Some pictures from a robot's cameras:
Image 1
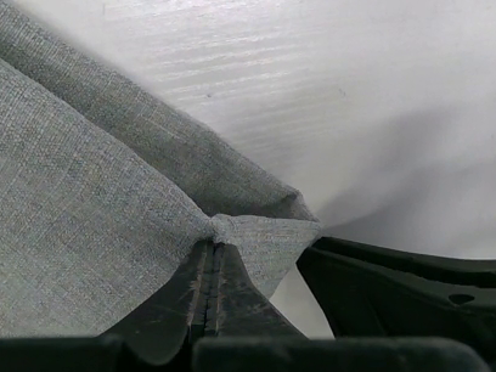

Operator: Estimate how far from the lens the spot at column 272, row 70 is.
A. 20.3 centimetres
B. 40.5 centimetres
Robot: A
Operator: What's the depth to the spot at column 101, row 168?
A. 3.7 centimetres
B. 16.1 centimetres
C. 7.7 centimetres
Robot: B
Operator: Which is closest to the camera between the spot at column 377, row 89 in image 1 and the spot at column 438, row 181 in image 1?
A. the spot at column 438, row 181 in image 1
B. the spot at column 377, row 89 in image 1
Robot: B
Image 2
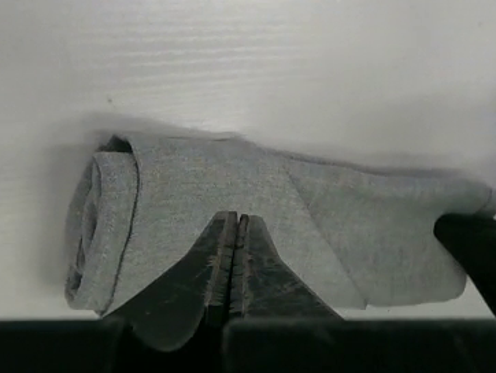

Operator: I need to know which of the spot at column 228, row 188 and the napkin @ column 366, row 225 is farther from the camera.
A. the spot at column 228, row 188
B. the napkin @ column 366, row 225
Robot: B
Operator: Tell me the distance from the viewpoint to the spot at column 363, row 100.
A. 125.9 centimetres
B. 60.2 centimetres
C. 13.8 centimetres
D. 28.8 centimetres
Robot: D
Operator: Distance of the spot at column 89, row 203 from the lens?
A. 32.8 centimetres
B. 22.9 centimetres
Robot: B
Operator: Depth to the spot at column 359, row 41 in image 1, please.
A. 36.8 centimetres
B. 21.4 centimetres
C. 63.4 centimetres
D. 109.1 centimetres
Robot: B
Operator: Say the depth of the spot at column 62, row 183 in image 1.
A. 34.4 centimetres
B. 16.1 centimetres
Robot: B
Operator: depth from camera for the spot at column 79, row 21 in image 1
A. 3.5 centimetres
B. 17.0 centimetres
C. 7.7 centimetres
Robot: B
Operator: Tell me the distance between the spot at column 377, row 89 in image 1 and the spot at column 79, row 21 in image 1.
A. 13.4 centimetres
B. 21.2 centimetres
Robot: A
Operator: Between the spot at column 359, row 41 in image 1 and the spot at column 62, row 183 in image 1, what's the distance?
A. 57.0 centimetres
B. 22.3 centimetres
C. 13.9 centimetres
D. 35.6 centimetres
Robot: C
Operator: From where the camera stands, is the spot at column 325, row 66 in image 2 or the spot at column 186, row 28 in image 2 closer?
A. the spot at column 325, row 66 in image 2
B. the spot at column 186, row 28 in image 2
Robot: B
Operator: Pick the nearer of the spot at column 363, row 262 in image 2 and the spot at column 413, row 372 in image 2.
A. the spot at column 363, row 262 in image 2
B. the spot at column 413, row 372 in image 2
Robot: B
